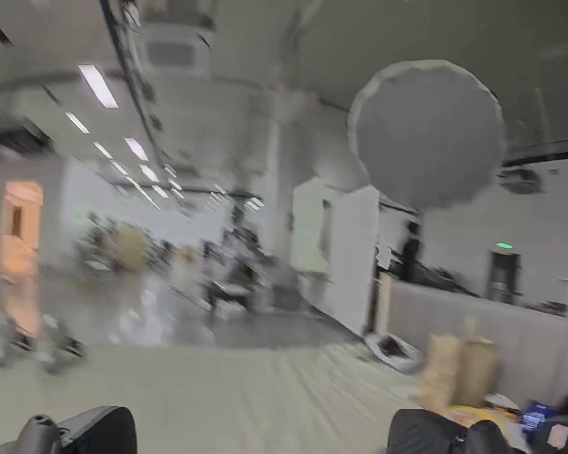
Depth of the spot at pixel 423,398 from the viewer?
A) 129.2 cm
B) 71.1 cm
B
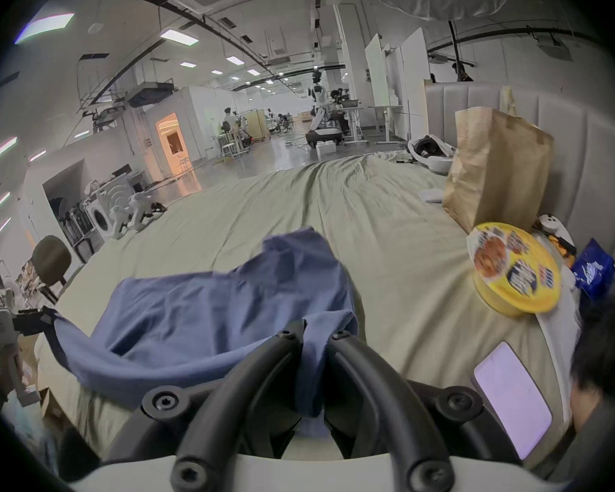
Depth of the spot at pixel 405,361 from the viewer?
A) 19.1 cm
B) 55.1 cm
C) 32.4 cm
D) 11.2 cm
A
